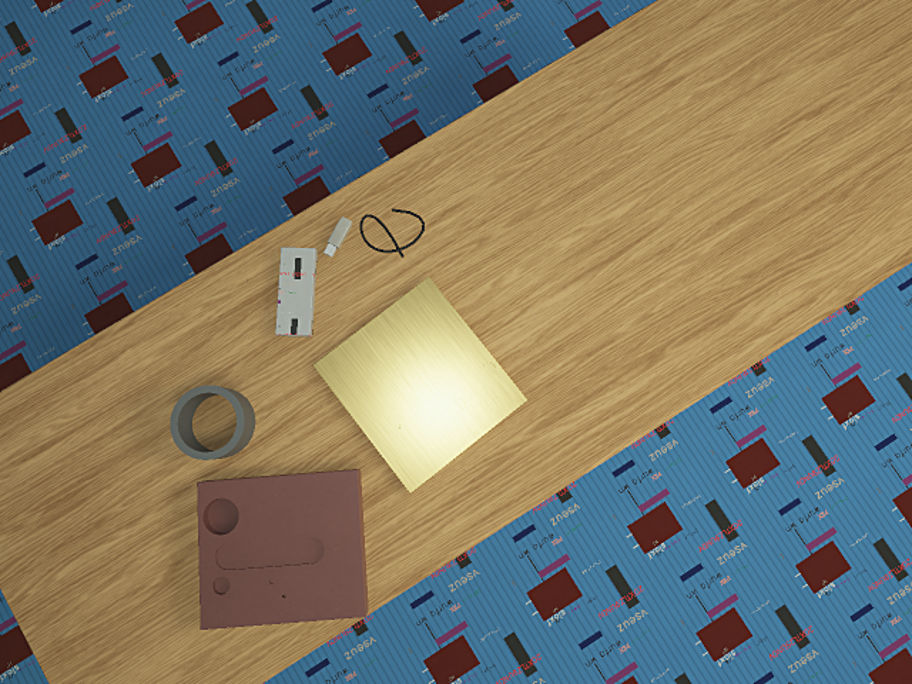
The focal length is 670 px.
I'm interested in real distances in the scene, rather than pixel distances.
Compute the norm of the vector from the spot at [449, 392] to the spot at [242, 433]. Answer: 27 centimeters
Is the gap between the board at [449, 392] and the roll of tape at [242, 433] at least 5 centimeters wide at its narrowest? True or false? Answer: true
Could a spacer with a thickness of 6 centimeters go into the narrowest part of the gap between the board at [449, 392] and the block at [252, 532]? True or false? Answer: false
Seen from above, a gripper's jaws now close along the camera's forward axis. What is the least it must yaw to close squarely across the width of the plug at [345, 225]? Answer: 62°
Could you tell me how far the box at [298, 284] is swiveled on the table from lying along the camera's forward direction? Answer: 3°
